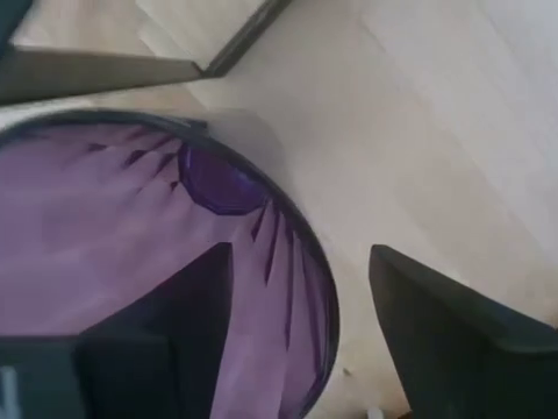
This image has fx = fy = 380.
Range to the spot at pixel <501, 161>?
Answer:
about 221 mm
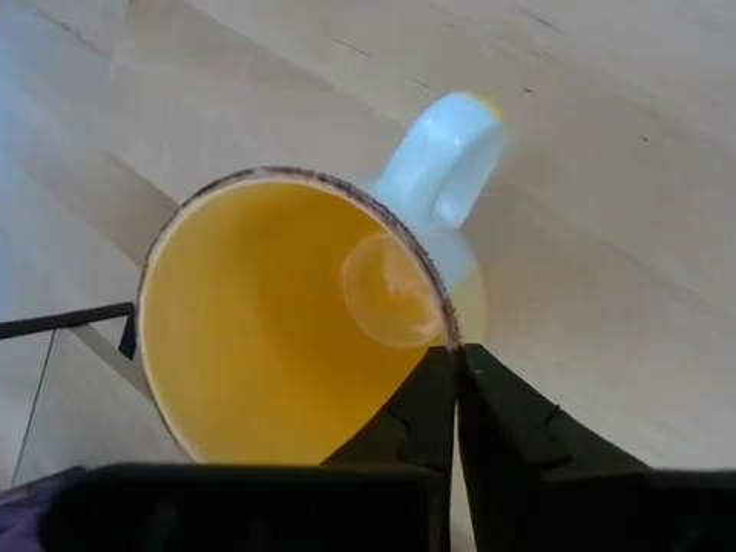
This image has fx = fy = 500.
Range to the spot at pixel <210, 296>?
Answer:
about 129 mm
